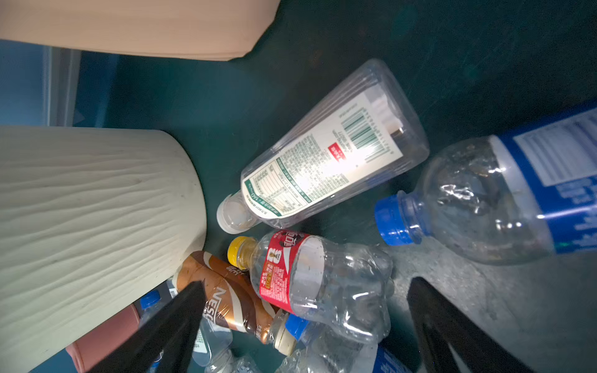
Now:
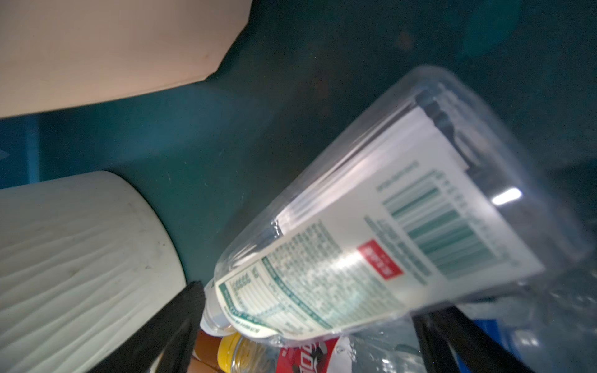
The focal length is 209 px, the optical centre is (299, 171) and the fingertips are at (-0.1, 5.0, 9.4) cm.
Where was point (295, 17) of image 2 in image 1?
[302, 18]
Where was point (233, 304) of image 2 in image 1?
[254, 191]
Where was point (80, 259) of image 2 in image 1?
[142, 175]
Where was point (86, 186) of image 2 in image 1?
[148, 135]
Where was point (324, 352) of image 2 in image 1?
[301, 236]
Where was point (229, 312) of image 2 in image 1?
[250, 197]
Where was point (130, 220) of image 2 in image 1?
[175, 161]
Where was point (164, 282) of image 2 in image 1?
[192, 211]
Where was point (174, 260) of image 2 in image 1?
[201, 201]
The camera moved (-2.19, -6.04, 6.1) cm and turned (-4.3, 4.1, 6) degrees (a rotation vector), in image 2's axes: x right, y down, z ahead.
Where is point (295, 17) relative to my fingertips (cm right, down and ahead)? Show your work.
Same point in image 1: (302, 18)
Lens distortion: small
With the camera's turn undone = (302, 18) rotated by (4.3, -4.1, -6) degrees = (269, -7)
Disparity in x = 269 − 295 = -26 px
Pixels from centre = 269 − 299 = -30 px
Depth = (focal length × move right − pixels from centre × move ahead) / disparity = (209 × (-2.19) − (-30) × 6.1) / (-26) = (-457.71 − (-183)) / (-26) = -274.71 / (-26) = 10.6 cm
Right of the camera ≈ -0.2 cm
Down from the camera ≈ -7.3 cm
From the fingertips = (right, down, depth) − fingertips = (-0.2, -7.3, 10.6) − (-0.1, 5.0, 9.4) = (-0.1, -12.3, 1.2) cm
Between the fingers? no
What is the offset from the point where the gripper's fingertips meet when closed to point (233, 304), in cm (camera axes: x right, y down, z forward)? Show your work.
Same point in image 1: (254, 191)
Lens distortion: small
With the camera's turn undone = (254, 191) rotated by (4.3, -4.1, -6) degrees = (240, 181)
Disparity in y = 181 − 304 = -123 px
Pixels from centre = 181 − 171 = 10 px
Depth = (focal length × move down − pixels from centre × move ahead) / disparity = (209 × (-6.04) − 10 × 6.1) / (-123) = (-1262.36 − 61) / (-123) = -1323.36 / (-123) = 10.8 cm
Right of the camera ≈ -3.4 cm
Down from the camera ≈ 6.5 cm
From the fingertips = (right, down, depth) − fingertips = (-3.4, 6.5, 10.8) − (-0.1, 5.0, 9.4) = (-3.3, 1.5, 1.4) cm
Between the fingers? maybe
